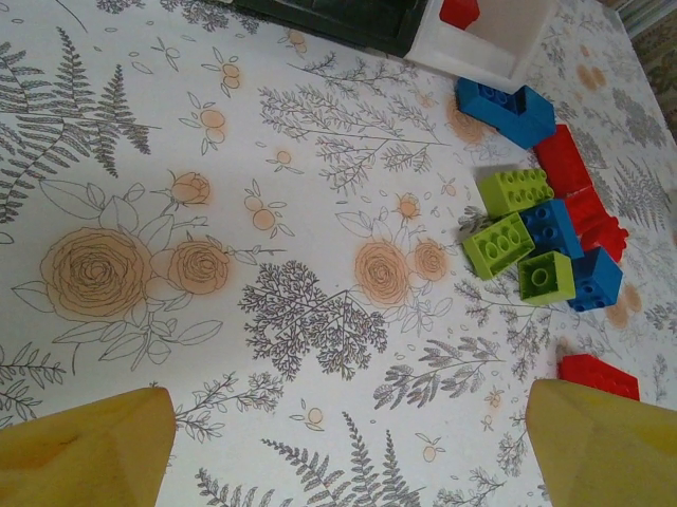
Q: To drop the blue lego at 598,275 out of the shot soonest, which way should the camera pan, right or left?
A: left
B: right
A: A
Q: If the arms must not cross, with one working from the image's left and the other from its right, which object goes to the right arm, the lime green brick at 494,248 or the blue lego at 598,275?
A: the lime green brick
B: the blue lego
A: B
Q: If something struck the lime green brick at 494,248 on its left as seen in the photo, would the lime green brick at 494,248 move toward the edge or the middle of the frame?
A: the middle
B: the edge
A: B
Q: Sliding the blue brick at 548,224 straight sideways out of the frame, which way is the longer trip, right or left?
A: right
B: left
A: B
